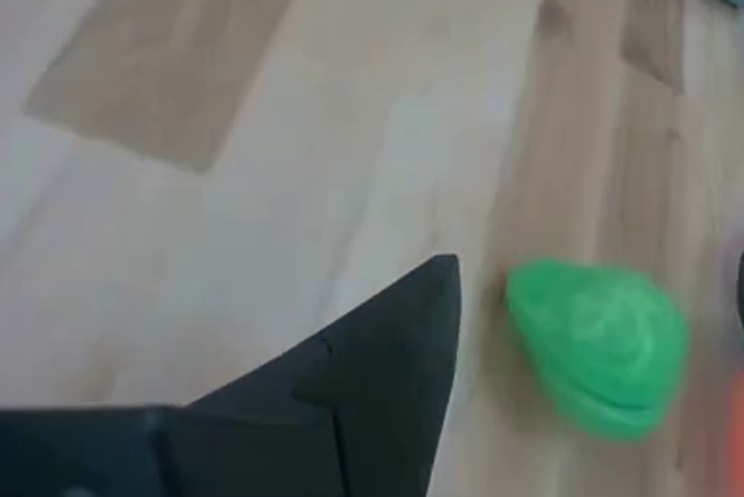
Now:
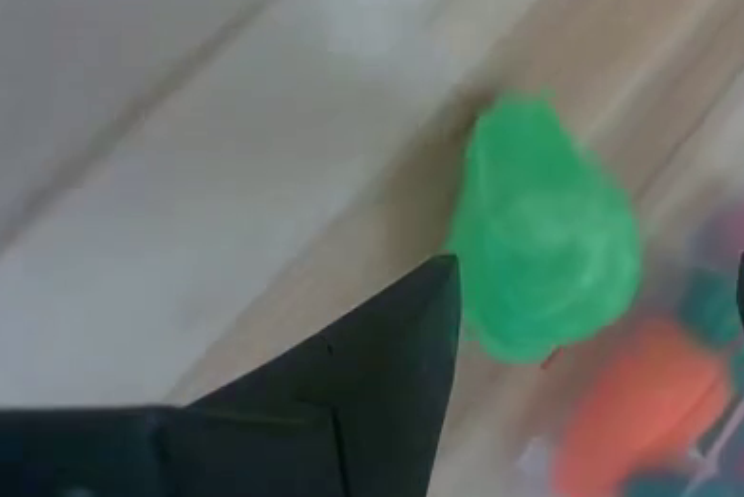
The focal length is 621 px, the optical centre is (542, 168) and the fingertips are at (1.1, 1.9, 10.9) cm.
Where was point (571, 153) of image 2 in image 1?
[585, 270]
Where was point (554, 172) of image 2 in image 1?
[582, 281]
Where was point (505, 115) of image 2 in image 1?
[520, 283]
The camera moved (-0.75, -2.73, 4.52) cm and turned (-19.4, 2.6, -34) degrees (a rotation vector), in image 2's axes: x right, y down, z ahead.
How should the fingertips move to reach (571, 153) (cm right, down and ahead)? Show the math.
Match in image 1: (585, 270)
Lens distortion: small
Corrected for the turn = (585, 270) rotated by (19.4, -2.6, 34) degrees = (555, 68)
Shift in y = 68 − 153 = -85 px
Pixels from centre = 68 − 168 = -100 px
Depth = (focal length × move down − pixels from centre × move ahead) ÷ shift = (621 × (-2.73) − (-100) × 4.52) ÷ (-85) = (-1695.33 − (-452)) ÷ (-85) = -1243.33 ÷ (-85) = 14.6 cm
Right of the camera = (x − centre x) × depth ÷ focal length = (571 − 542) × 14.6 ÷ 621 = 0.7 cm
Down from the camera = (y − centre y) × depth ÷ focal length = (153 − 168) × 14.6 ÷ 621 = -0.4 cm
From the fingertips = (right, down, depth) − fingertips = (0.7, -0.4, 14.6) − (1.1, 1.9, 10.9) = (-0.4, -2.3, 3.7) cm
Would the fingertips close on that exact spot? no
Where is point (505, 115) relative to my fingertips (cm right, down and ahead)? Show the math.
Match in image 1: (520, 283)
Lens distortion: small
Corrected for the turn = (520, 283) rotated by (19.4, -2.6, 34) degrees = (494, 42)
Shift in y = 42 − 115 = -73 px
Pixels from centre = 42 − 168 = -126 px
Depth = (focal length × move down − pixels from centre × move ahead) ÷ shift = (621 × (-2.73) − (-126) × 4.52) ÷ (-73) = (-1695.33 − (-569.52)) ÷ (-73) = -1125.81 ÷ (-73) = 15.4 cm
Right of the camera = (x − centre x) × depth ÷ focal length = (505 − 542) × 15.4 ÷ 621 = -0.9 cm
Down from the camera = (y − centre y) × depth ÷ focal length = (115 − 168) × 15.4 ÷ 621 = -1.3 cm
From the fingertips = (right, down, depth) − fingertips = (-0.9, -1.3, 15.4) − (1.1, 1.9, 10.9) = (-2.0, -3.2, 4.5) cm
Would the fingertips close on that exact spot? no
